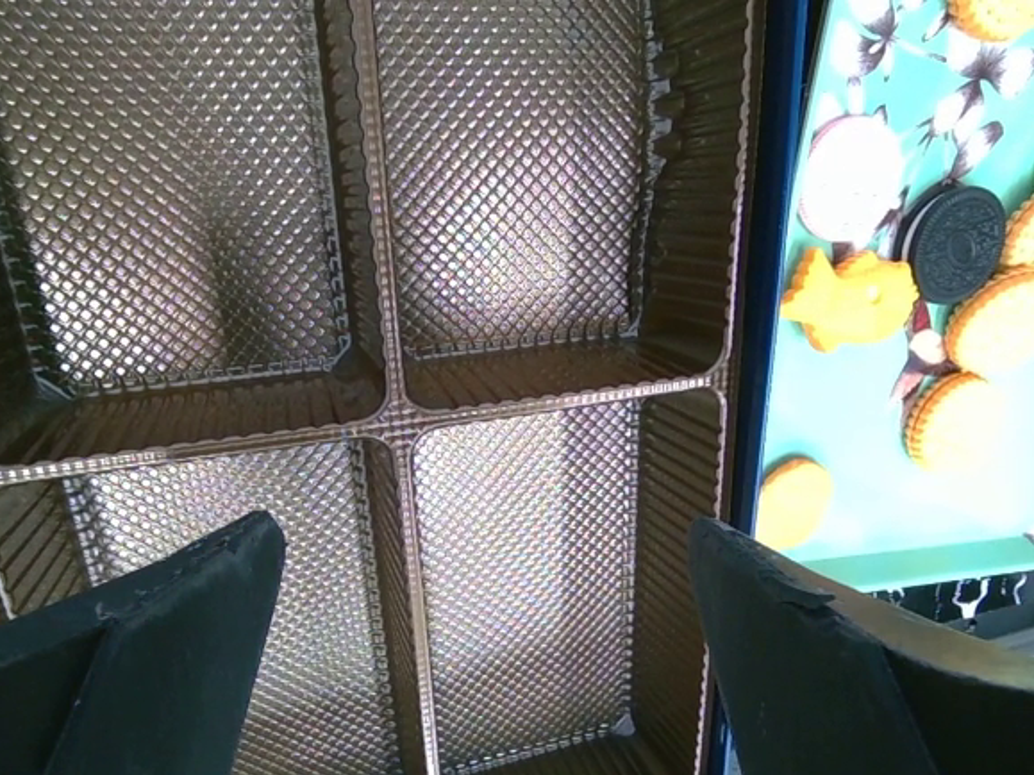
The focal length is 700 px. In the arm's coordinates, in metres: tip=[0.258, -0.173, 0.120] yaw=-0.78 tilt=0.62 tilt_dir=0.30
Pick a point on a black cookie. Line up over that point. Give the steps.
Black cookie: pixel (952, 233)
Going straight down, the gripper lands at: (405, 410)
Error right in the image ≈ 0.218 m
Error up in the image ≈ 0.057 m
Image right, in the arm's axes = (cos(yaw), sin(yaw)) = (cos(-0.78), sin(-0.78)) = (0.711, -0.703)
Image up, in the arm's axes = (-sin(yaw), cos(yaw)) = (0.703, 0.711)
Move = error right * image right + error up * image up = 0.218 * (0.711, -0.703) + 0.057 * (0.703, 0.711) = (0.195, -0.113) m
New position = tip + move = (0.258, -0.173) + (0.195, -0.113) = (0.453, -0.286) m
Distance to move = sqrt(0.195^2 + (-0.113)^2) = 0.225 m
Lined up to begin with (within 0.02 m)? 0.225 >= 0.02, so no
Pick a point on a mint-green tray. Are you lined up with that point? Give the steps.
Mint-green tray: pixel (906, 525)
Going straight down, the gripper lands at: (405, 410)
Error right in the image ≈ 0.252 m
Error up in the image ≈ -0.084 m
Image right, in the arm's axes = (cos(yaw), sin(yaw)) = (cos(-0.78), sin(-0.78)) = (0.711, -0.703)
Image up, in the arm's axes = (-sin(yaw), cos(yaw)) = (0.703, 0.711)
Move = error right * image right + error up * image up = 0.252 * (0.711, -0.703) + (-0.084) * (0.703, 0.711) = (0.120, -0.237) m
New position = tip + move = (0.258, -0.173) + (0.120, -0.237) = (0.378, -0.410) m
Distance to move = sqrt(0.120^2 + (-0.237)^2) = 0.266 m
Lined up (within 0.02 m)? 0.266 >= 0.02, so no
